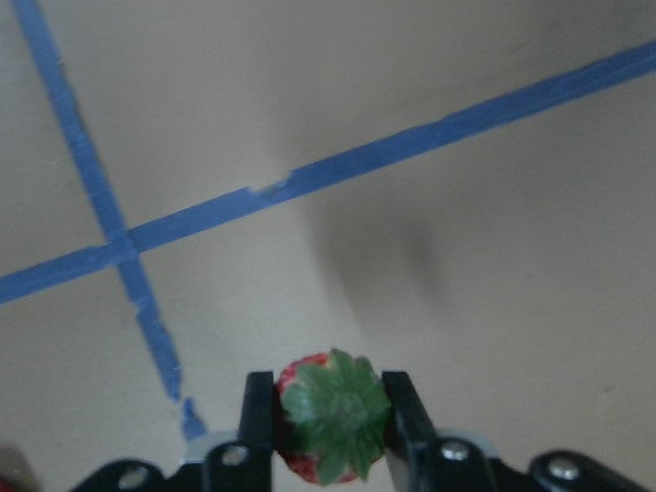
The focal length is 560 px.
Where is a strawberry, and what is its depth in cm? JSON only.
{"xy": [335, 405], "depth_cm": 13.0}
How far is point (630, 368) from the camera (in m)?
0.201
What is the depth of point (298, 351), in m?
0.211
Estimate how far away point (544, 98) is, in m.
0.194
